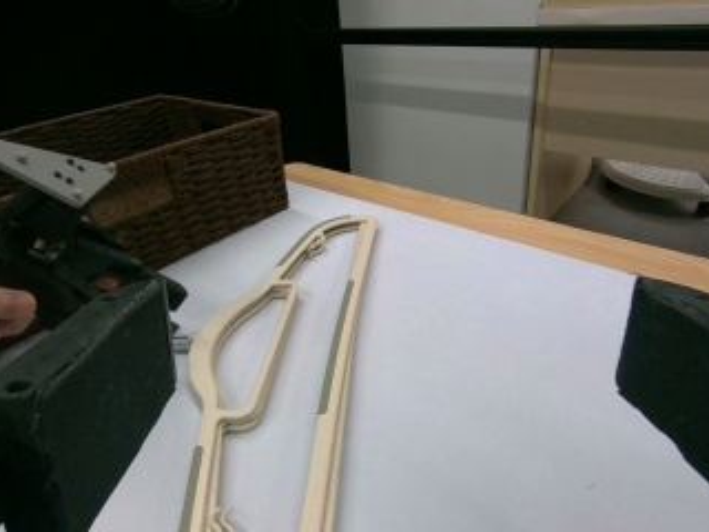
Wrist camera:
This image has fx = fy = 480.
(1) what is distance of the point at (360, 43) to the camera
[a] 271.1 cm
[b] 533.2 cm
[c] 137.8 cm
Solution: [c]
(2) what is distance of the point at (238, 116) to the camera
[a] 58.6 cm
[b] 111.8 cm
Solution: [a]
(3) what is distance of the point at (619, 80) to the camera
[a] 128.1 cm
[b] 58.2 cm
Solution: [a]
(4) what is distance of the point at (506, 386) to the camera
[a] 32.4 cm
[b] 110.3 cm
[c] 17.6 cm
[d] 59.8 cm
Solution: [a]
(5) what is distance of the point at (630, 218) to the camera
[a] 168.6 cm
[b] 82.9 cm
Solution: [a]
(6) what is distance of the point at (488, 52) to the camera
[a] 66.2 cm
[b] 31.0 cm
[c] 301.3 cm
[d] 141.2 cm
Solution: [d]
